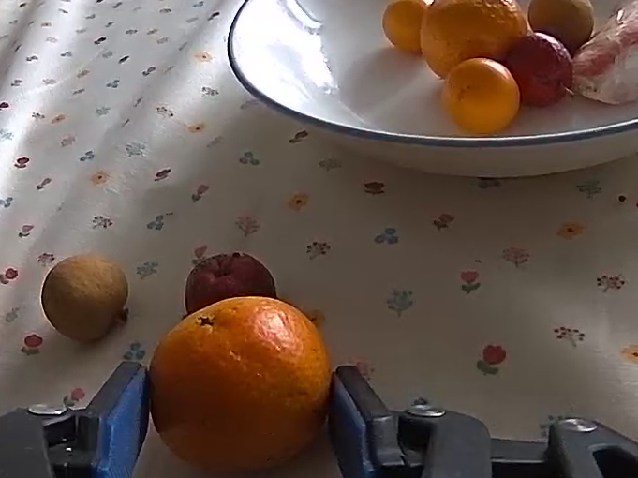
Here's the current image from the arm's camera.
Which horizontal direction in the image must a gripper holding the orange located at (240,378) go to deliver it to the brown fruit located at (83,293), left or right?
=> left
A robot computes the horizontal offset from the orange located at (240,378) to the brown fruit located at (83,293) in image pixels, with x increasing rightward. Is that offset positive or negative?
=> negative
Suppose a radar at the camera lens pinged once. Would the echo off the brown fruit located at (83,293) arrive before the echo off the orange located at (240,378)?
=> no
